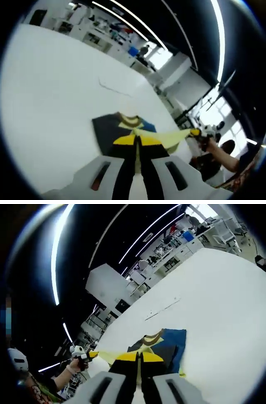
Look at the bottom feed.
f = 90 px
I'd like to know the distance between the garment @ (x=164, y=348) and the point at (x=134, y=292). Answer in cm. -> 274.5 centimeters
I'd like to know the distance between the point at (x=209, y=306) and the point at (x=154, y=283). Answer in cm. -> 218.3 centimeters
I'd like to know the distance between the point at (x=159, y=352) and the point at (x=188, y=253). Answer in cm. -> 221.0 centimeters
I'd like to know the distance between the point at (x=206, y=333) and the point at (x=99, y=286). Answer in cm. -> 332.8 centimeters
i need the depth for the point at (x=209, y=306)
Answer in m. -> 0.231 meters
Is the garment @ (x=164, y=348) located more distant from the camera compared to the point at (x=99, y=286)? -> no
